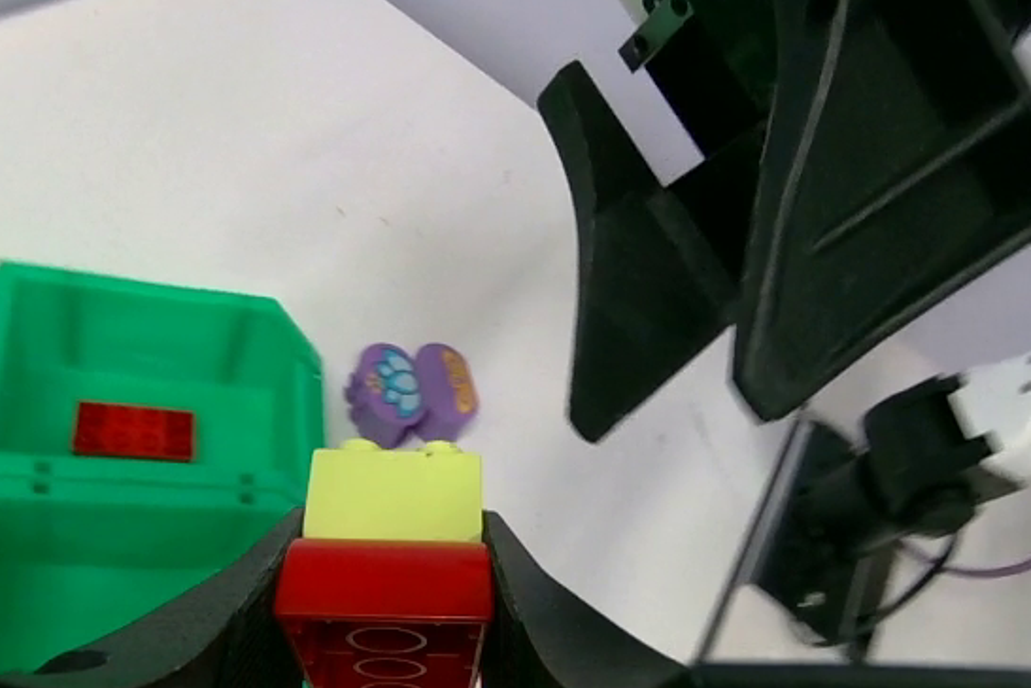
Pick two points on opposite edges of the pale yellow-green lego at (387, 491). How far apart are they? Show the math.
Actual span ≈ 3.1 cm
Edge pixels: (307, 488), (479, 495)
Span in the image = √((479 − 307)² + (495 − 488)²) = 172 px
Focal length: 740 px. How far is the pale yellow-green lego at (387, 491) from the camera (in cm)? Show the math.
Distance = focal length × actual span / span in the image = 740 × 3.1 / 172 = 13.3 cm
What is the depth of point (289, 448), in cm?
42.7
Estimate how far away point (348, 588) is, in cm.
11.0
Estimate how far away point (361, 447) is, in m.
0.140
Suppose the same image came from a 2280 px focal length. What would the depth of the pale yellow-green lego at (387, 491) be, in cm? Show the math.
Distance = focal length × actual span / span in the image = 2280 × 3.1 / 172 = 41.1 cm
